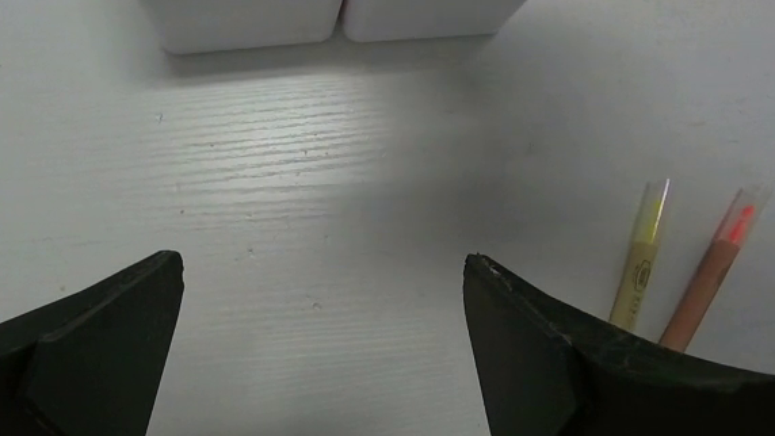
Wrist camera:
Operator: Measure how far the thin pink pen near <718, 262> is from the gripper's fingertips. [centimetres] Number only.
Robot: 25.6
Operator: Measure how far the thin yellow pen near <644, 262> is from the gripper's fingertips. [centimetres] Number only.
Robot: 21.4
